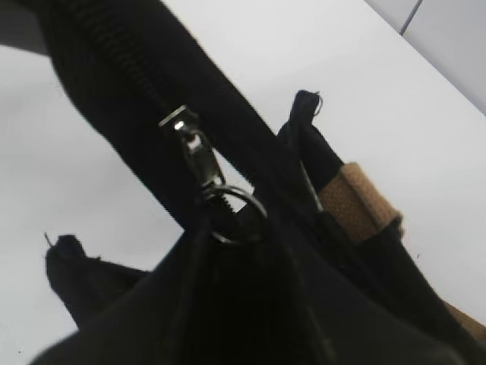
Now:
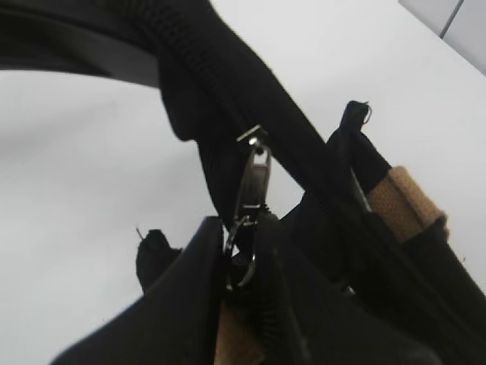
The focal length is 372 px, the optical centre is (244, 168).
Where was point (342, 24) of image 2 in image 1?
[304, 16]
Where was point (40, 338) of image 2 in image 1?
out of view
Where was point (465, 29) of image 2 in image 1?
[425, 27]
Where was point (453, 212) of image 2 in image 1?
[408, 210]
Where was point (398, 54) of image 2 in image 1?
[358, 49]
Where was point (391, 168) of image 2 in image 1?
[343, 164]
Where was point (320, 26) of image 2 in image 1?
[282, 17]
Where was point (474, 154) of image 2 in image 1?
[430, 152]
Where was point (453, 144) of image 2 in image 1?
[410, 142]
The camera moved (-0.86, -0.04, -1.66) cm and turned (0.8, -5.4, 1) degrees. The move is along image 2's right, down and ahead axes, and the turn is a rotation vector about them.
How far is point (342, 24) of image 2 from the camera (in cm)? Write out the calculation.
Same point in image 1: (304, 16)
Lens distortion: small
With the camera's turn undone = (304, 16) rotated by (-0.8, 5.4, -1) degrees = (338, 18)
Shift in y = 18 − 24 = -6 px, too small to triangulate
Estimated depth ≈ 42.1 cm
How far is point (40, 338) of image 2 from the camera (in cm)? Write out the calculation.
Same point in image 1: out of view, so can't triangulate
Estimated depth ≈ 30.8 cm
